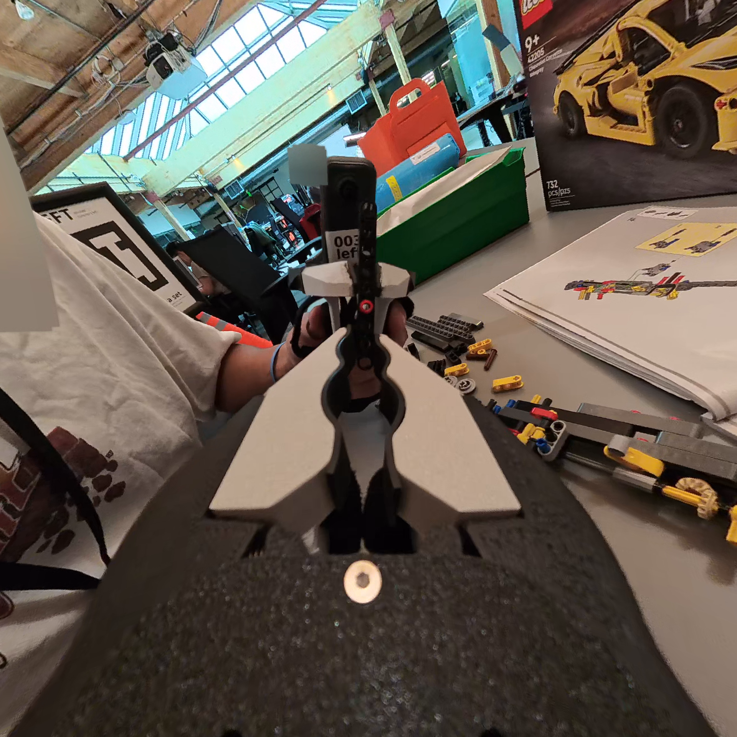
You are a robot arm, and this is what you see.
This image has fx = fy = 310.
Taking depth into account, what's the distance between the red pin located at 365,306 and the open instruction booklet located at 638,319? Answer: 23 centimetres
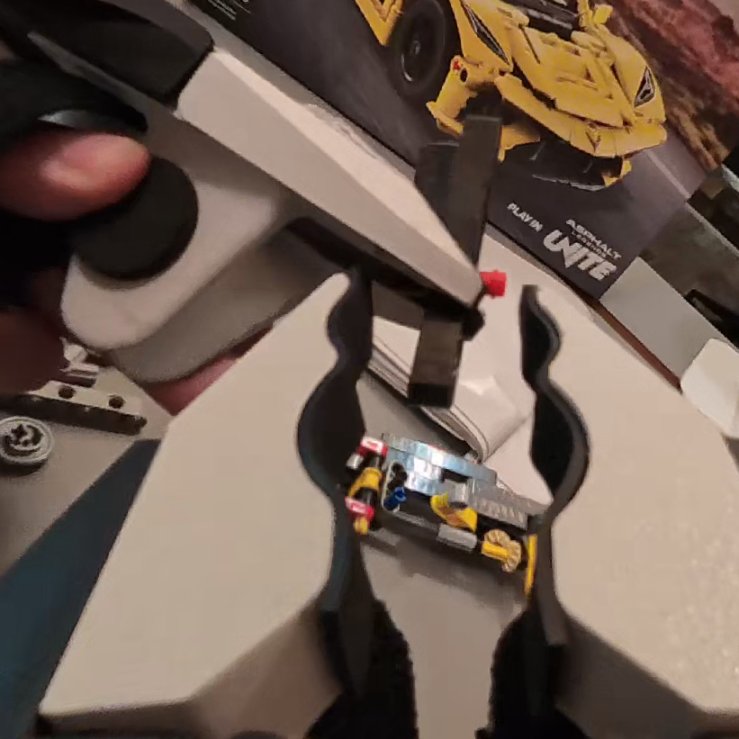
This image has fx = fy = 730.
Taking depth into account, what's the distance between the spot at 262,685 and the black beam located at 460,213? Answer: 10 centimetres
